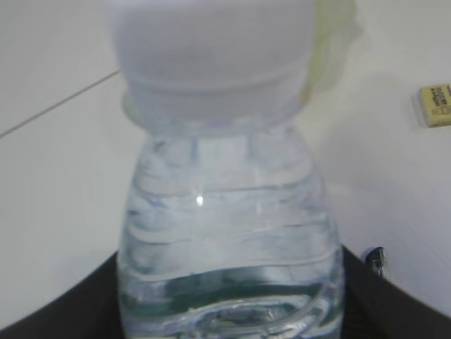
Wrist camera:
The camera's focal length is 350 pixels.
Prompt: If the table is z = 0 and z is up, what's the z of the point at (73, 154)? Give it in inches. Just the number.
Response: 0.0

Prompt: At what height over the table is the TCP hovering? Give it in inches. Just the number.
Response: 6.0

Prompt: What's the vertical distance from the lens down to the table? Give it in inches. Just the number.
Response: 10.5

